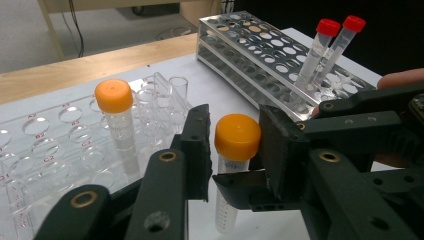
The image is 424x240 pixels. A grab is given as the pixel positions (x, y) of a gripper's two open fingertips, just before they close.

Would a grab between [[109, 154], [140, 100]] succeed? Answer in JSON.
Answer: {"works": true}

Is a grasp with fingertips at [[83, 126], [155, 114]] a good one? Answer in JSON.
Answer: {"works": true}

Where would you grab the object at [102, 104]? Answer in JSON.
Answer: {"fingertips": [[87, 130], [152, 115]]}

